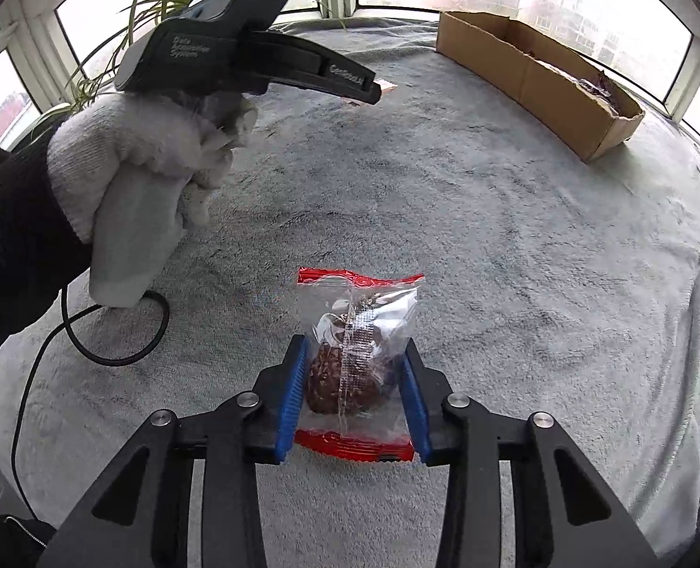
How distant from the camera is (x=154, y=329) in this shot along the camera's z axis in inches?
5.84

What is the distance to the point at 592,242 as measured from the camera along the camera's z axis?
160 millimetres

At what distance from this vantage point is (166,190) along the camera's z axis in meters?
0.102

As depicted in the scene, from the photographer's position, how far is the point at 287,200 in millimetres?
182

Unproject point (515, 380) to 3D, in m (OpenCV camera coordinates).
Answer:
(0.085, 0.051, 0.129)

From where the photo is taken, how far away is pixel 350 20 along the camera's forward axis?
32.7cm

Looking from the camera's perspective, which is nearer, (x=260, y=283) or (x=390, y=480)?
(x=390, y=480)

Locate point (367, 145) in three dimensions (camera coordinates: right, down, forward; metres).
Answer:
(0.013, -0.103, 0.201)

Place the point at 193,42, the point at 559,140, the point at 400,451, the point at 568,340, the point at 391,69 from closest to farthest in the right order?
the point at 193,42 < the point at 400,451 < the point at 568,340 < the point at 559,140 < the point at 391,69

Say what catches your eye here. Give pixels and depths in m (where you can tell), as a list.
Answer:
- box (533, 80): 0.198 m
- black cable (112, 361)

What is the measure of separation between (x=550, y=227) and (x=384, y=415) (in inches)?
6.61

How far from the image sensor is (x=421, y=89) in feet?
0.776

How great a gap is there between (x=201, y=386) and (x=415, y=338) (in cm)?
11.5

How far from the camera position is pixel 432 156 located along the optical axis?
0.638ft

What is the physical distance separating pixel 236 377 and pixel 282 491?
0.207 feet

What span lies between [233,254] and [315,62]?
11.7 cm

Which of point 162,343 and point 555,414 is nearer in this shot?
point 555,414

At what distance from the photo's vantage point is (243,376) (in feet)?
0.451
